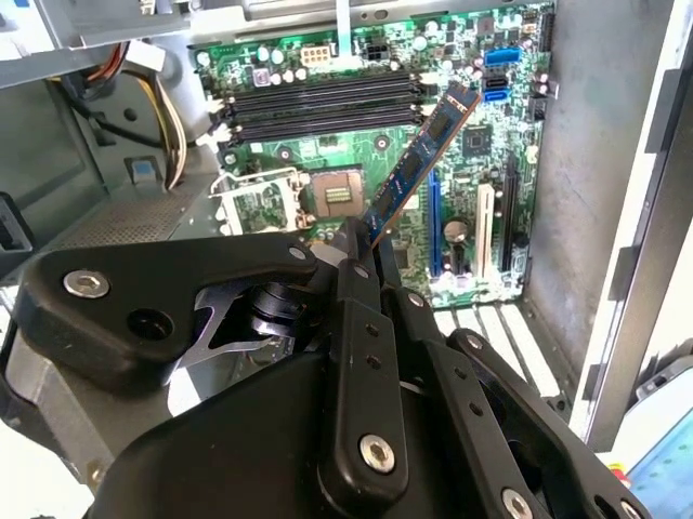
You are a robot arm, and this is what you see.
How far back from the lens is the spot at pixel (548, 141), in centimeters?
Around 31.7cm.
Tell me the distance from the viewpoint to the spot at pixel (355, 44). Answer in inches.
Around 11.3in.
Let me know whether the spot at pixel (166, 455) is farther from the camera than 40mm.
Yes.
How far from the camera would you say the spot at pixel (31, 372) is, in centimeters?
Around 6.9cm.
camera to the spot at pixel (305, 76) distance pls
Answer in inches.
Around 11.7in.
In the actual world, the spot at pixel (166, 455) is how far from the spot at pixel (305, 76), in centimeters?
Around 28.8cm.
